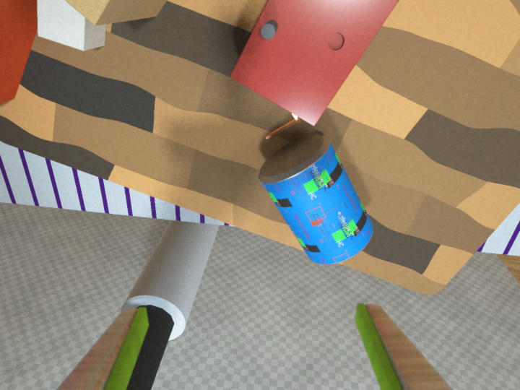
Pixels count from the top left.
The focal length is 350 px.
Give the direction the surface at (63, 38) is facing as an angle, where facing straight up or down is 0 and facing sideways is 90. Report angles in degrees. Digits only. 0
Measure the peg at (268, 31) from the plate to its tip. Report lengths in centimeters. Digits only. 3.9
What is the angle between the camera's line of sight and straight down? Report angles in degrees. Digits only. 30
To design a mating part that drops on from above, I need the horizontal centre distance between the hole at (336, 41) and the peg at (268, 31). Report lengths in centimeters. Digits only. 4.8
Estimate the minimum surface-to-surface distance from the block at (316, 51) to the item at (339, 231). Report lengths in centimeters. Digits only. 2.0
